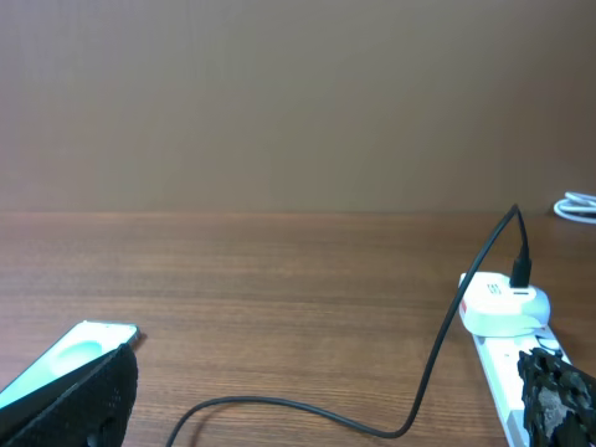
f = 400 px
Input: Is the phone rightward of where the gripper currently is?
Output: No
